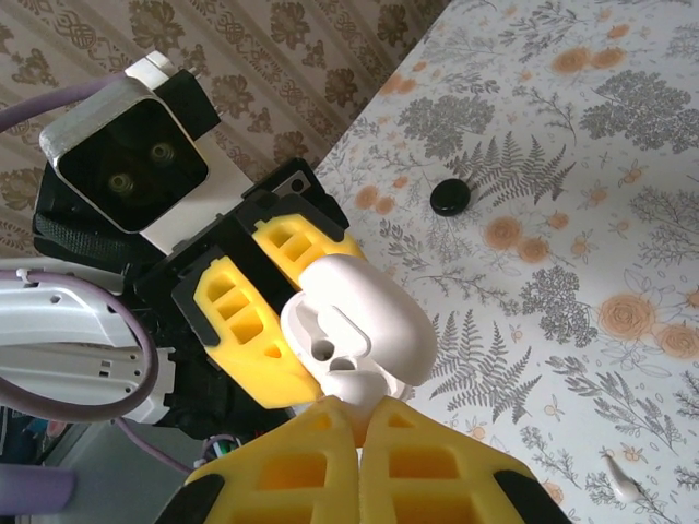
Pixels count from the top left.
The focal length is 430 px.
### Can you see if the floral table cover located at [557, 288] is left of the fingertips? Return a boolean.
False

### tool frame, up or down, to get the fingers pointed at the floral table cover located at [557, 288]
Down

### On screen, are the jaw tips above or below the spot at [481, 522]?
Above

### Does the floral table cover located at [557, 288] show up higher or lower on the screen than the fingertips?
Higher

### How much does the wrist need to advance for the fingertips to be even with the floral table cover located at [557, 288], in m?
0.289 meters

